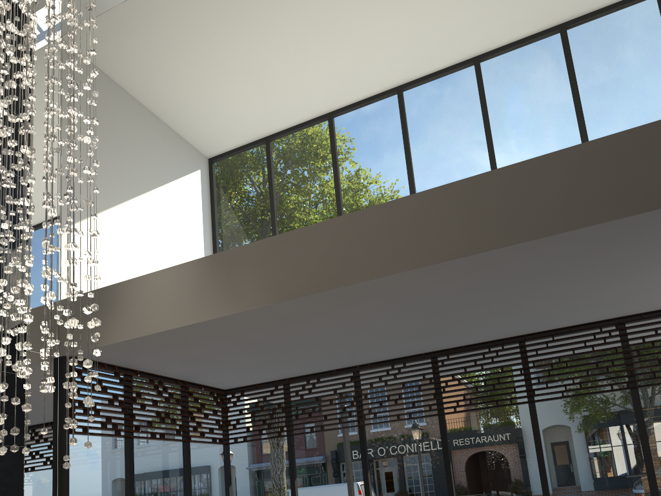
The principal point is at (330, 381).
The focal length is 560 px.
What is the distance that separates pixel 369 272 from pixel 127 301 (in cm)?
205

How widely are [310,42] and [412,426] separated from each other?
402 centimetres

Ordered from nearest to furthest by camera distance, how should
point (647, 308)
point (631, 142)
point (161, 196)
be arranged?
point (631, 142) < point (647, 308) < point (161, 196)

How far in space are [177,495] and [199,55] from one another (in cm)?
449

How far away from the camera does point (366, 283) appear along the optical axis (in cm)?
364

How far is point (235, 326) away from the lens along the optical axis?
14.1 ft

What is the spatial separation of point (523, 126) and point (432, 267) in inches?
127

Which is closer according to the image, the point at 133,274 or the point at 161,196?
the point at 133,274

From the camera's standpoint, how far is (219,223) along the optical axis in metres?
7.16

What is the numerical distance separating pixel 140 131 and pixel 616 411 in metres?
5.68

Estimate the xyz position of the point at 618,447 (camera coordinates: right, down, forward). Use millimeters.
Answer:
(2546, 585, 4928)

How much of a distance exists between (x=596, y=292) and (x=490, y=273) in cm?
116

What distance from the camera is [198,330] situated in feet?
14.1

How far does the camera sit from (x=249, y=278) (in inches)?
157

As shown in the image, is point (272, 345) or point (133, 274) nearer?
point (272, 345)

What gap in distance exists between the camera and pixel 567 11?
5.51 m

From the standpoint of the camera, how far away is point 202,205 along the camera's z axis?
7.05m

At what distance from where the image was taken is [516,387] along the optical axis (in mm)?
5303

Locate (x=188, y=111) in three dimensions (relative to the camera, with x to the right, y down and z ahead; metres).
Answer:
(-1.64, -3.13, 6.44)

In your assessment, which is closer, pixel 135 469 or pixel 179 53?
pixel 135 469

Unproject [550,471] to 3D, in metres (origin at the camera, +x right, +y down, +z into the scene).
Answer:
(2.03, 0.83, 5.12)

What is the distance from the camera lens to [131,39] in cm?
538

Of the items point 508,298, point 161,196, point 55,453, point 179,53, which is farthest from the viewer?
point 161,196
